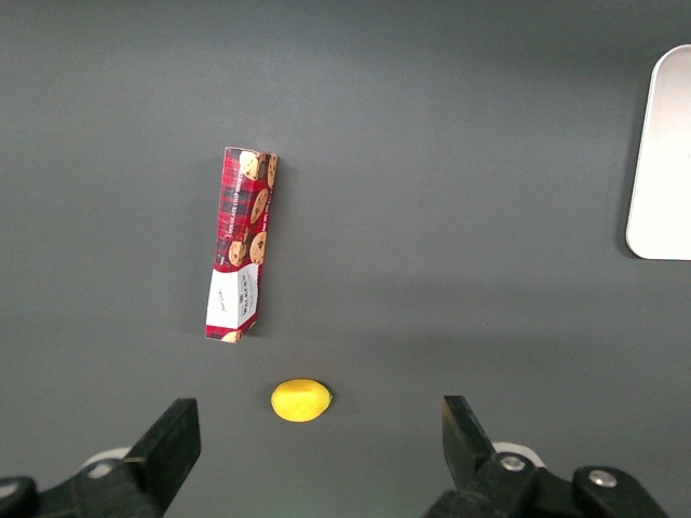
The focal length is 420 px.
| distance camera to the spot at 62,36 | 19.8in |
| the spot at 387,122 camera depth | 20.7in |
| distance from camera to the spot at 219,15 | 19.6in |
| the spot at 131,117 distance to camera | 20.5in |
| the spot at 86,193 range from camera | 21.2in |
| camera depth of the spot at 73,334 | 22.7in |
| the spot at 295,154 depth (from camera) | 21.0in |
